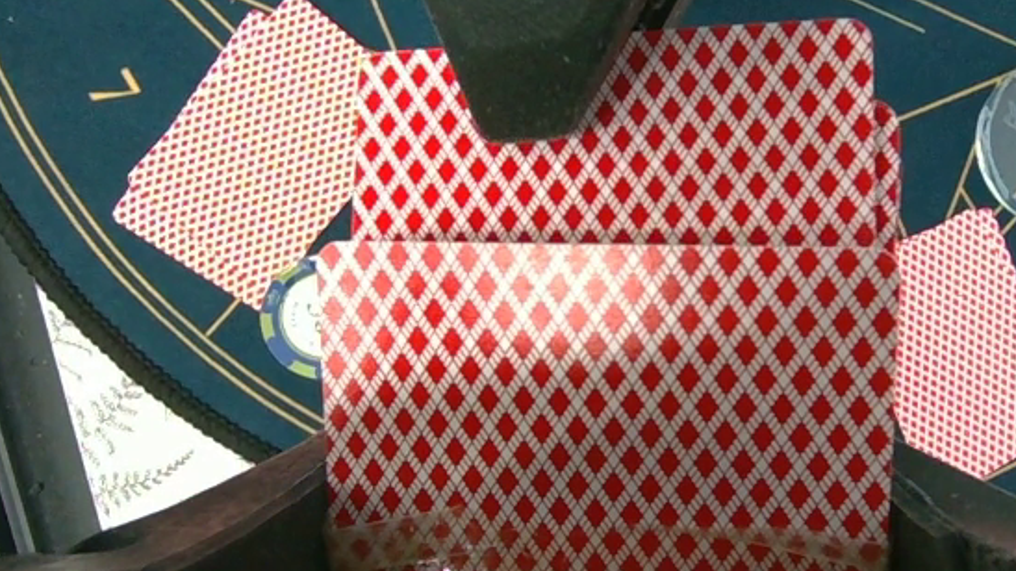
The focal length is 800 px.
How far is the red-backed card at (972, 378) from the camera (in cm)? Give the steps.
True size ~ 8.9 cm
Endpoints: (911, 238), (1009, 460)
Size in pixels = sqrt((1009 - 911)**2 + (460 - 238)**2) = 243 px
Depth = focal length * true size / size in pixels = 800 * 8.9 / 243 = 29.3 cm
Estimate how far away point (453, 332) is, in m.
0.087
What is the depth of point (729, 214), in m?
0.089
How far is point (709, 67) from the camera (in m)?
0.090
